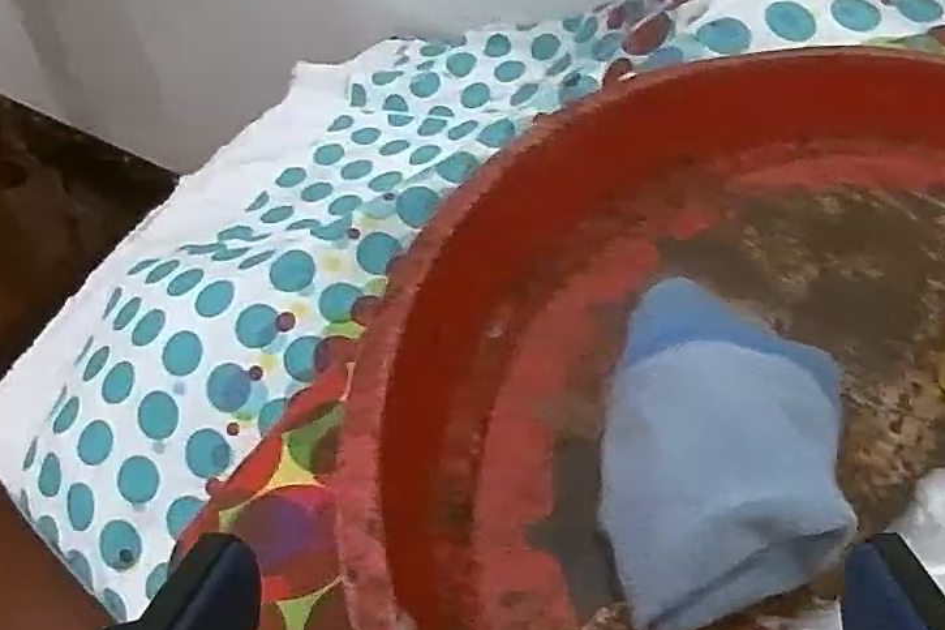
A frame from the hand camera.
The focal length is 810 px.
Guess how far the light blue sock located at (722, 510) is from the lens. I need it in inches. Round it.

Seen from the camera, the light blue sock located at (722, 510) lies at a depth of 6 in.

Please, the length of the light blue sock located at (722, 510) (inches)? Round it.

The estimated length of the light blue sock located at (722, 510) is 3 in.

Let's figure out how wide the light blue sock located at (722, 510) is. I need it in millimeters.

The light blue sock located at (722, 510) is approximately 52 mm in width.

